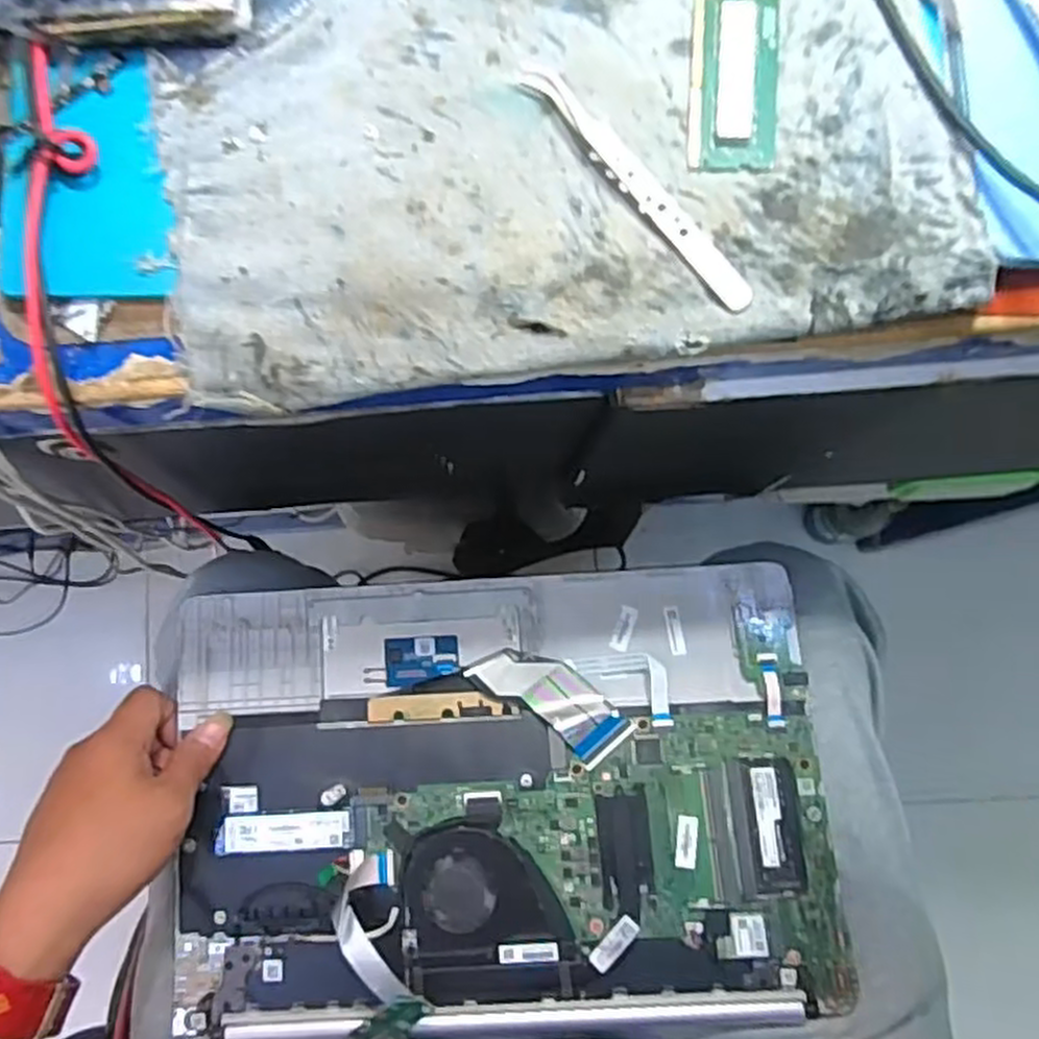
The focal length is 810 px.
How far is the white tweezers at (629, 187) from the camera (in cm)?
29.4
